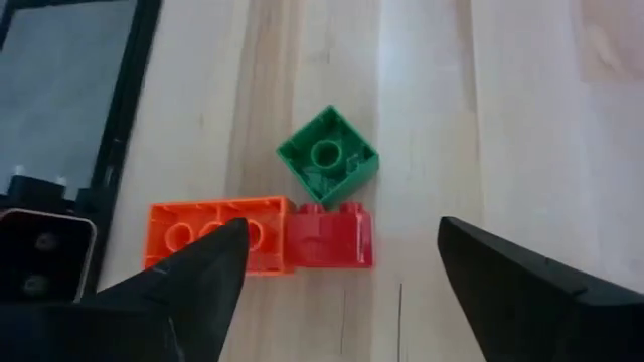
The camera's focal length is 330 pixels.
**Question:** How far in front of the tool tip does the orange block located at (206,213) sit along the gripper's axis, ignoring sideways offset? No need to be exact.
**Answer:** about 4 centimetres

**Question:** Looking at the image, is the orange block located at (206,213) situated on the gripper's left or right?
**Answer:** left

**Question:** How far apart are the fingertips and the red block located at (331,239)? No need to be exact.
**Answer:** about 2 centimetres

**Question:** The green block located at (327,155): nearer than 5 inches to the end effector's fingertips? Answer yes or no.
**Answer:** yes

